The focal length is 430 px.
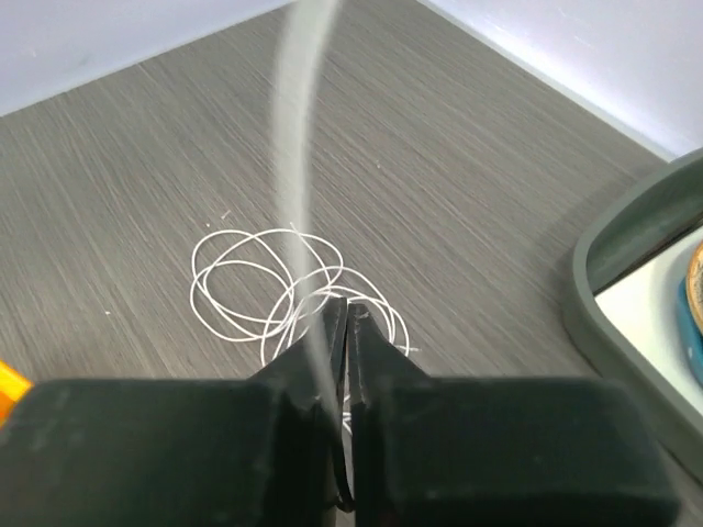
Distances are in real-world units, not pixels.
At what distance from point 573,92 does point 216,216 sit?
0.400 meters

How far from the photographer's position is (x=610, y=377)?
28.6cm

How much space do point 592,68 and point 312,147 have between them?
31.4cm

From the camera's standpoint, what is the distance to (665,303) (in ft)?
0.968

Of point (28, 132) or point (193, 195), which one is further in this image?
point (28, 132)

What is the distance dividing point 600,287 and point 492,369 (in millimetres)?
99

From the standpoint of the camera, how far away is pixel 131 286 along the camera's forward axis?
0.330 m

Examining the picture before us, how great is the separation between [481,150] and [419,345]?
21.1 centimetres

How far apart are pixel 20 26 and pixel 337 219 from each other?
1.305ft

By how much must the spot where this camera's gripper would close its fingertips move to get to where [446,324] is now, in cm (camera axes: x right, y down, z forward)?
(7.2, 2.8, 17.1)

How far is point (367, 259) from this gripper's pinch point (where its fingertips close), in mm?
200

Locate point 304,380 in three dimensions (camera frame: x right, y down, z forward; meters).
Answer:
(-0.009, 0.022, 0.080)

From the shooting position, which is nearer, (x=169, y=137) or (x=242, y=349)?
(x=242, y=349)

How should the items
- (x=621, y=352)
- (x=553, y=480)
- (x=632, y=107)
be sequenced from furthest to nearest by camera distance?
(x=632, y=107)
(x=621, y=352)
(x=553, y=480)

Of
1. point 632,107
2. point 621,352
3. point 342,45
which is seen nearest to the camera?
point 621,352

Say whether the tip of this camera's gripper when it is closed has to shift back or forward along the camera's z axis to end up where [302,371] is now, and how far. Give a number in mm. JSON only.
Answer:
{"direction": "back", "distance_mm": 64}

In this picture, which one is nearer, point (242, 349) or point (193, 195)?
point (242, 349)

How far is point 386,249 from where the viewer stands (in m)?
0.353

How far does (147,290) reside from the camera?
1.078ft

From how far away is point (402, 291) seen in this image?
0.334 m

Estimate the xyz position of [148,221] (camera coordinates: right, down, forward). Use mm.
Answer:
(-173, -35, 362)

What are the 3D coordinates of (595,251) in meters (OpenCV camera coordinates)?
(0.176, -0.008, 0.310)

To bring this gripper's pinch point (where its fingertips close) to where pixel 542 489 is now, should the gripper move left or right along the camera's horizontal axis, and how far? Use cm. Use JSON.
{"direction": "right", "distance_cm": 1.6}

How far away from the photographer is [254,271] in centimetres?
34.0

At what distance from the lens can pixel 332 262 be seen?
0.346 m

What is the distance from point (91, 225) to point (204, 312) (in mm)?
134

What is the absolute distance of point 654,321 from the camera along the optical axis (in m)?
0.287
